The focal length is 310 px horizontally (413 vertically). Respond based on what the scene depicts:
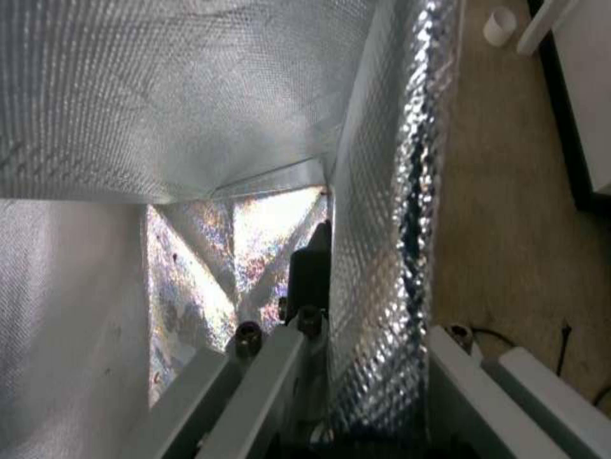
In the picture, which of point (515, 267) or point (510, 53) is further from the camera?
point (510, 53)

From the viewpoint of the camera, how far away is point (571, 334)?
2.527 ft

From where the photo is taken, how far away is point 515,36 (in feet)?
3.477

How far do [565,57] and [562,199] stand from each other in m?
0.351

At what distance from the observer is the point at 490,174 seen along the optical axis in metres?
0.885

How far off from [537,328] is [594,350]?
148mm

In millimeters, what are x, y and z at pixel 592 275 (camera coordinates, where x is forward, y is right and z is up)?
(825, 777, -94)

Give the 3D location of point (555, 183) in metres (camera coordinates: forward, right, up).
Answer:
(0.901, 0.739, 0.102)

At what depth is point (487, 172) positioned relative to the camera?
34.87 inches

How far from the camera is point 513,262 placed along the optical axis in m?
0.809

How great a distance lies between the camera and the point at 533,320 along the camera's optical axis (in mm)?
770

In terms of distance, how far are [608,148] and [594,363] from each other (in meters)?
0.422

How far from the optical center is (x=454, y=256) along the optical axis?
0.795 m

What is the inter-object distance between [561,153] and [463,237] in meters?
0.431

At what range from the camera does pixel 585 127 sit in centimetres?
87.8

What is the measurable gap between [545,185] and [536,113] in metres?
0.195

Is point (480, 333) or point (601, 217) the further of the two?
point (601, 217)

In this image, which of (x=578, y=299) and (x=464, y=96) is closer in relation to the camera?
(x=578, y=299)

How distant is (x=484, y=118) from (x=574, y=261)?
1.265ft

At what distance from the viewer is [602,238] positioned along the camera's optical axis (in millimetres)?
861

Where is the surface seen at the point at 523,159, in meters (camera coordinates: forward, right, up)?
(0.915, 0.654, 0.156)
